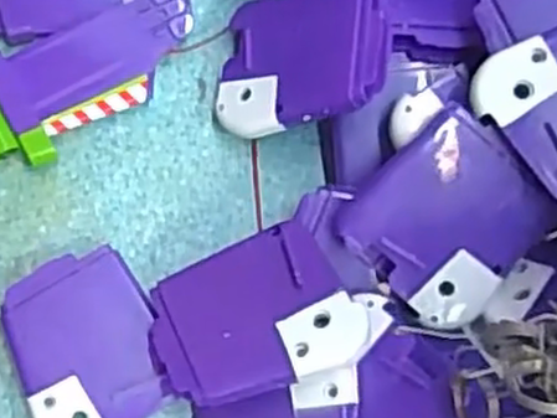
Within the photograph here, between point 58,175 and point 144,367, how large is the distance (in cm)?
7.6

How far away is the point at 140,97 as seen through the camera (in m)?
0.33

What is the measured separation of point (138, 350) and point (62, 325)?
2.7cm

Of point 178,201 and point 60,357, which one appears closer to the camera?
point 60,357

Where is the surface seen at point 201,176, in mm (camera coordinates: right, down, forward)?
(-29, -12, 333)

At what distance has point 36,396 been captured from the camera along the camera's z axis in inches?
11.50

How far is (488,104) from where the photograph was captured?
0.968ft

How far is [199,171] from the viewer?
0.33m

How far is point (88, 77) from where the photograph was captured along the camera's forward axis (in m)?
0.32

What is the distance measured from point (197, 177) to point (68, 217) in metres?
0.05

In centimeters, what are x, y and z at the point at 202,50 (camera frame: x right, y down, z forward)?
(-2.9, -6.0, 34.1)

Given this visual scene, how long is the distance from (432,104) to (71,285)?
0.14 metres

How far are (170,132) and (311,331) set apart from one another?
9.6 cm

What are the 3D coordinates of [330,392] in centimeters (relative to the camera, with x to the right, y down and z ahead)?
(1.5, 5.6, 29.0)

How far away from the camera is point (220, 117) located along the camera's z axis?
331 millimetres

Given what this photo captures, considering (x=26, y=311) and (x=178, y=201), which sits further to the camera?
(x=178, y=201)

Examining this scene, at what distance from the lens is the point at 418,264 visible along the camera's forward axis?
303mm

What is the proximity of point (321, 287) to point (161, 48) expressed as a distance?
10.8 centimetres

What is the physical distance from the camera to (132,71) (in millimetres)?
327

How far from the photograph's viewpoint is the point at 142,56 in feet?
1.08

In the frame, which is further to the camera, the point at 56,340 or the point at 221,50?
the point at 221,50
